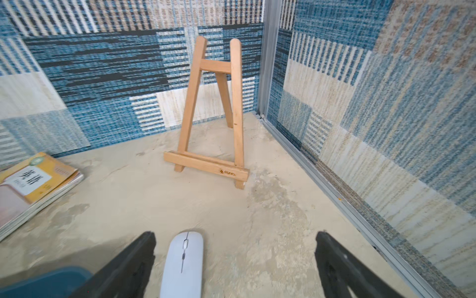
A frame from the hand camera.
What lateral offset separates the mouse at (184,261) from the gripper's fingertips, in mm?
Answer:
left 79 mm
For the mouse at (184,261), give the up-or-down offset from the gripper's boresight in the wrist image. (Unit: mm)
Answer:
down 171 mm
In gripper-forward terms, how far away is the mouse at (184,261) from the tips, in mm?
Answer:
93 mm
